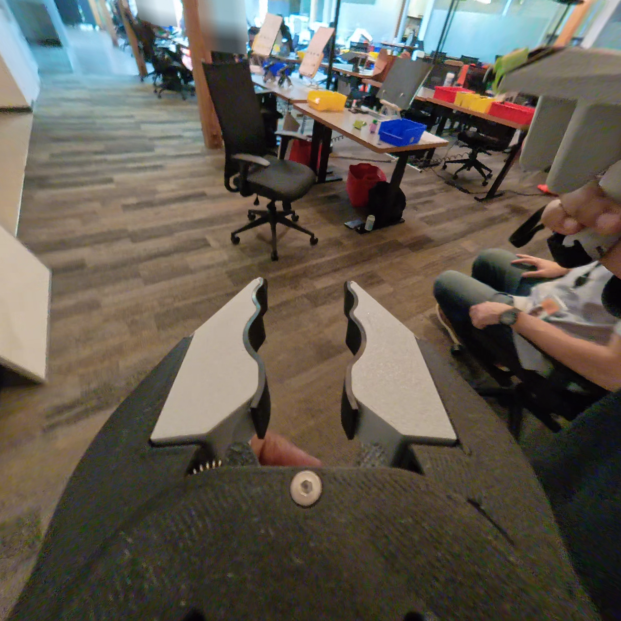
Q: Is distance camera to the spot at pixel (374, 100) smaller than 800 centimeters?
A: yes
Q: Which is farther from the spot the photo was taken from, the spot at pixel (317, 41) or the spot at pixel (215, 146)?
A: the spot at pixel (215, 146)
Q: How far off is the spot at pixel (619, 338) from whoever took this picture?
A: 61 centimeters
Q: Ranking the spot at pixel (35, 144) and the spot at pixel (240, 569) by distance from the camera, which comes out farther?
A: the spot at pixel (35, 144)
Q: How far are the spot at pixel (484, 273) and the spot at pixel (374, 100) from each other?
A: 413 centimeters
